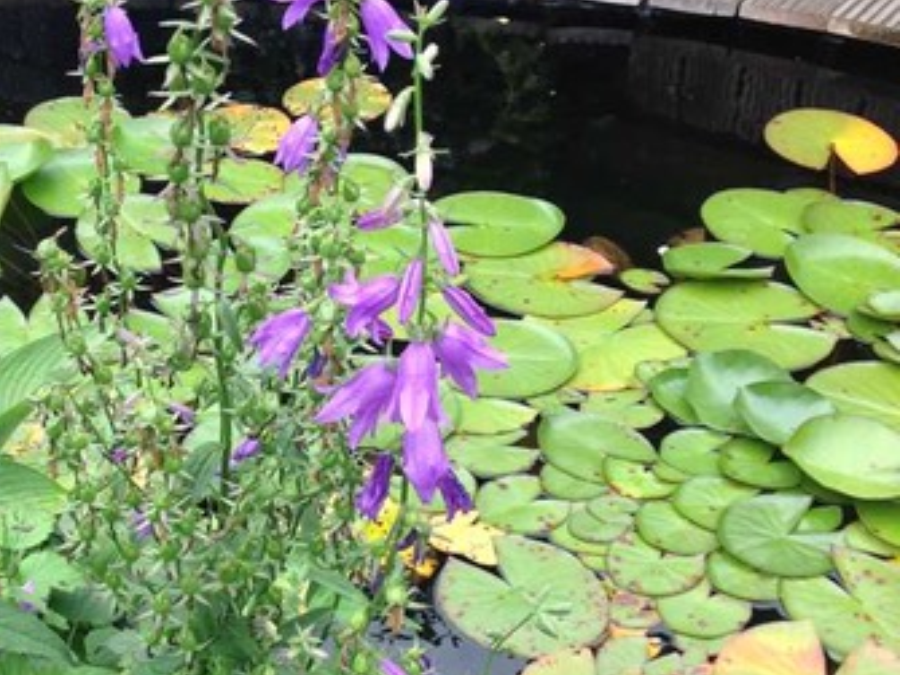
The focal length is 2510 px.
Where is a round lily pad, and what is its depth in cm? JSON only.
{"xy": [525, 601], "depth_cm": 236.9}
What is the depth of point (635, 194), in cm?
297.7
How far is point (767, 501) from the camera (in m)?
2.445
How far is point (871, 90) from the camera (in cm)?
317.2
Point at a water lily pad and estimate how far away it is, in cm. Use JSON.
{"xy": [544, 281], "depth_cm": 277.8}
